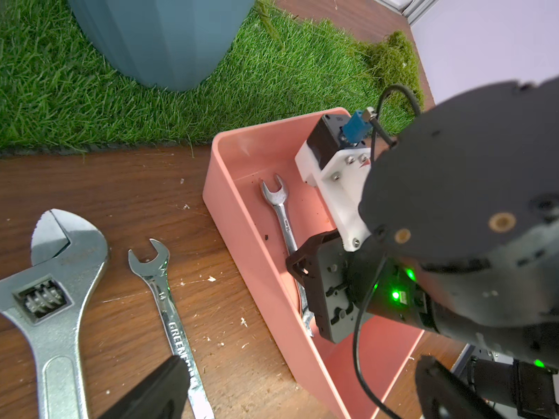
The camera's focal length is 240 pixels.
**left or right for the adjustable wrench seen at x=53, y=291
(A) left
(B) right**
A

**How far is it, along the gripper's heading, from the fingertips to the adjustable wrench seen at x=53, y=291?
(A) 3.5 inches
(B) 2.3 inches
(C) 1.5 inches**
B

